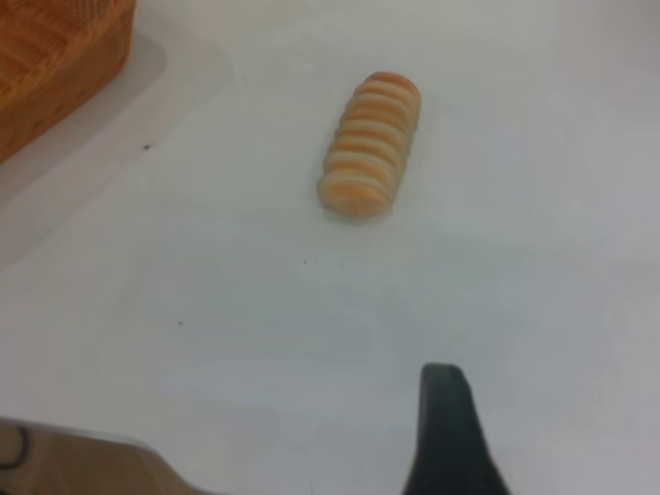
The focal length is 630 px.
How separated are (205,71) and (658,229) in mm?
410

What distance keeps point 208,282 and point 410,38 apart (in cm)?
32.0

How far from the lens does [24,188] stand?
0.504 metres

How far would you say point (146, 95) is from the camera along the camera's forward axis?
56.1cm

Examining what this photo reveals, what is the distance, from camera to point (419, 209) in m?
0.511

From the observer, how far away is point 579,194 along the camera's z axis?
0.522 m

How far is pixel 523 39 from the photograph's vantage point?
2.023 feet

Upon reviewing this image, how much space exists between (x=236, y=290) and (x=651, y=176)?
1.172 feet

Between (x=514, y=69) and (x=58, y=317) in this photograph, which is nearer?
(x=58, y=317)

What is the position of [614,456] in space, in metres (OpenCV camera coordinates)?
(0.189, 0.133, 0.414)

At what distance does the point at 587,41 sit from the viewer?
616mm

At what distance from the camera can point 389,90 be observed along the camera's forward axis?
1.697ft

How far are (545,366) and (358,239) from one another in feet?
0.541

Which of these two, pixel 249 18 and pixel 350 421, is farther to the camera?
pixel 249 18

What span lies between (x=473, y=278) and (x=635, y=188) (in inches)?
6.65

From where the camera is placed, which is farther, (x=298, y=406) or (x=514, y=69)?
(x=514, y=69)

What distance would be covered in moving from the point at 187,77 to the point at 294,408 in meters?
0.322

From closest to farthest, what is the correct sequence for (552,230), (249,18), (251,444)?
(251,444) < (552,230) < (249,18)

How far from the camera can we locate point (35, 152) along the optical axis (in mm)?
521

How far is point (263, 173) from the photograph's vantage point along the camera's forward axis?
1.721 feet

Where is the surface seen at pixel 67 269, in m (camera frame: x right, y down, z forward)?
(-0.191, 0.013, 0.471)

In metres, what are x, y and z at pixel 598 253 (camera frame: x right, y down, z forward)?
(0.213, 0.000, 0.492)

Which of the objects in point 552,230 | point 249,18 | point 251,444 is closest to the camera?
point 251,444
